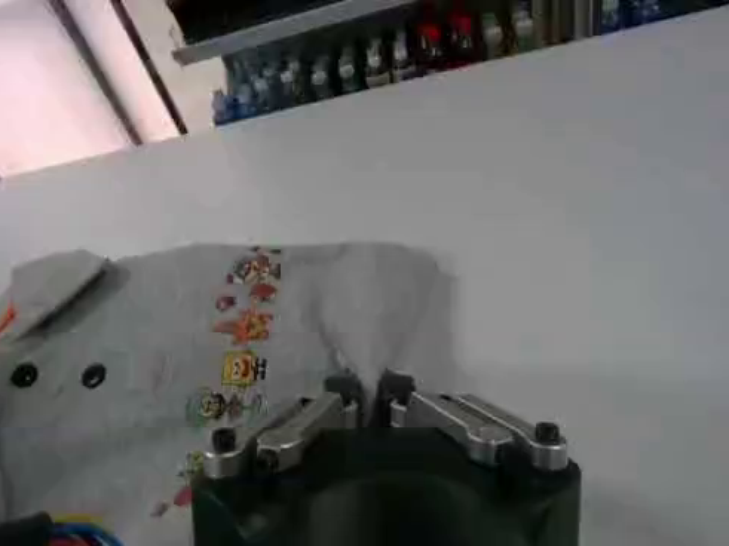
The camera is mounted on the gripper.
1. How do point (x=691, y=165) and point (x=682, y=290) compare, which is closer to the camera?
point (x=682, y=290)
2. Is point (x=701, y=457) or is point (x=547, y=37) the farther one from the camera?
point (x=547, y=37)
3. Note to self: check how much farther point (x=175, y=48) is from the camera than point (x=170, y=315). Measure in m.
0.942 meters
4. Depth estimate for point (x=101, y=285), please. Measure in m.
0.320 meters
